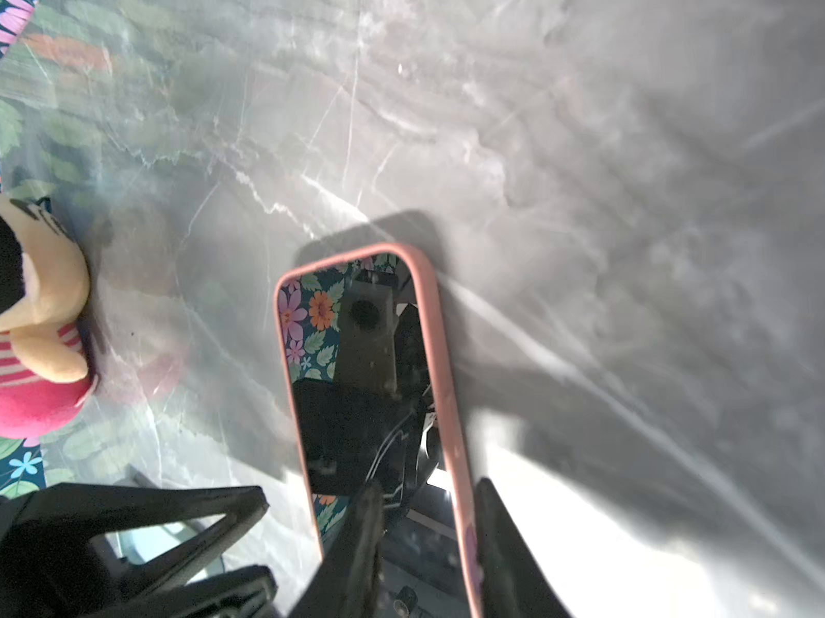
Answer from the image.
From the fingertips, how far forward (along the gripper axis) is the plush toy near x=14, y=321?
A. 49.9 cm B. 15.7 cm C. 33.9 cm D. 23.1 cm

B.

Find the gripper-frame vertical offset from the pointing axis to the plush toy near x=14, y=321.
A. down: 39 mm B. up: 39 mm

A.

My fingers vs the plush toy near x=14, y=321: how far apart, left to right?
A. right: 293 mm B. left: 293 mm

B.

